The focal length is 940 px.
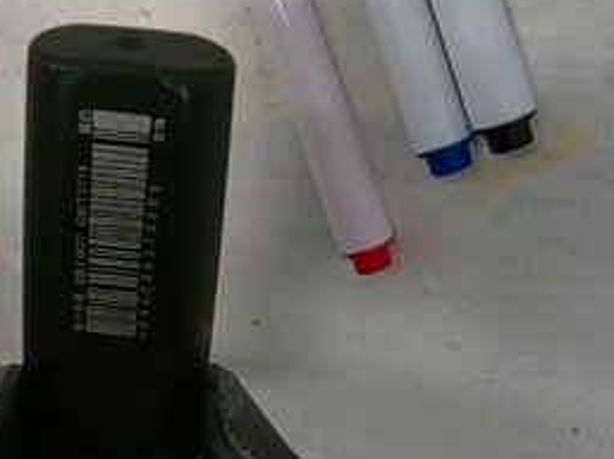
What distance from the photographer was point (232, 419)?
0.12m

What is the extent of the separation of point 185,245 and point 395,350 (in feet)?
0.26

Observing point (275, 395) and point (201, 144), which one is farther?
point (275, 395)

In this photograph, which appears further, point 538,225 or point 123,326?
point 538,225

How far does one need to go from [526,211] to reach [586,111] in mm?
19

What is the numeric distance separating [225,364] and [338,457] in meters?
0.03

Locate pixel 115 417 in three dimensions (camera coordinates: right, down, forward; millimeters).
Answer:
(-27, 27, 129)

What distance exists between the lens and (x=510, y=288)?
0.561ft

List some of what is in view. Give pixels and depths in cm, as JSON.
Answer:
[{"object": "black highlighter", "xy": [125, 230], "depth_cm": 11.6}]

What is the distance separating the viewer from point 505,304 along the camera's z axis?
0.17 metres

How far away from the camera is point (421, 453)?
0.19m

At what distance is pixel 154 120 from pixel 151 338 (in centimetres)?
3.1

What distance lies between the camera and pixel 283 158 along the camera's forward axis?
182 millimetres

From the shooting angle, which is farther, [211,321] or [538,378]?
[538,378]

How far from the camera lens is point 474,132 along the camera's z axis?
0.16 m

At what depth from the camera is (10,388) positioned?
12.9 centimetres

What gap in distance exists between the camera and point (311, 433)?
203 mm

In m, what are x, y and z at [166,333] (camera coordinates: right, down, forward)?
(-0.019, 0.014, 0.124)
